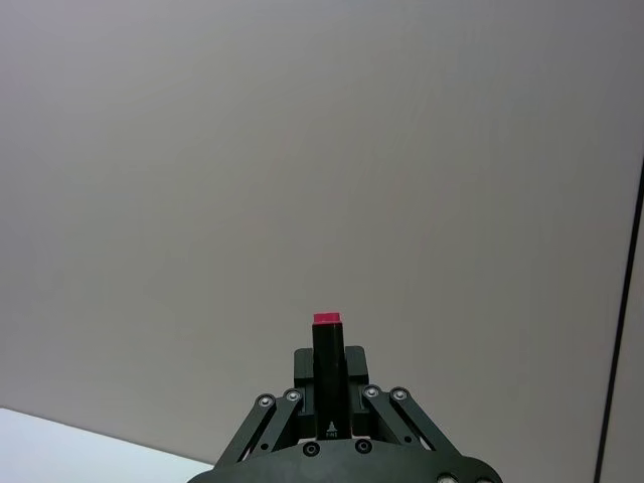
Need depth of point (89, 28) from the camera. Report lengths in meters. 0.383 m.
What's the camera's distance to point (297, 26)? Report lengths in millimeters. Roughly 320 mm from the viewpoint.
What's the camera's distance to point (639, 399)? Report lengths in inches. The camera is 12.1 in from point (639, 399).
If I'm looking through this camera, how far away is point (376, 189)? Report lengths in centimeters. 33.3 cm, roughly.
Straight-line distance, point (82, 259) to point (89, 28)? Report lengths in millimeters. My estimate is 247 mm.
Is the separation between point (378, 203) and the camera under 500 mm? Yes.
